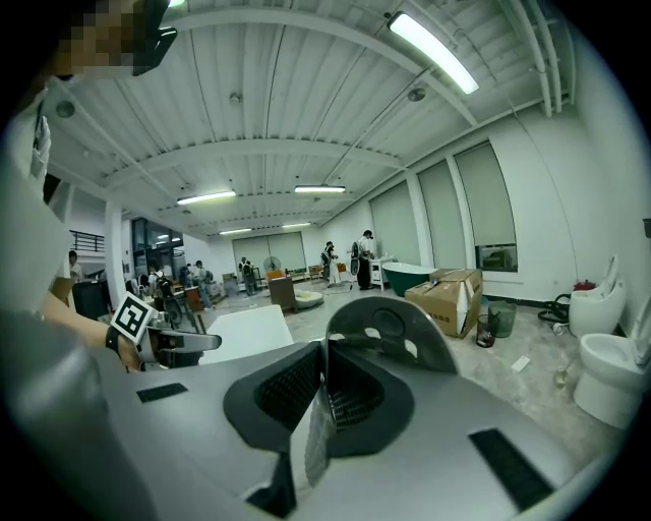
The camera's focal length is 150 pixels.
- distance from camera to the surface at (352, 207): 17.1 feet.
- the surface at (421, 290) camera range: 5.9 feet.
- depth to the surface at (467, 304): 3.9 feet.
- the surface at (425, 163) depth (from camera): 8.2 feet.
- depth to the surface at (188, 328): 8.6 feet.
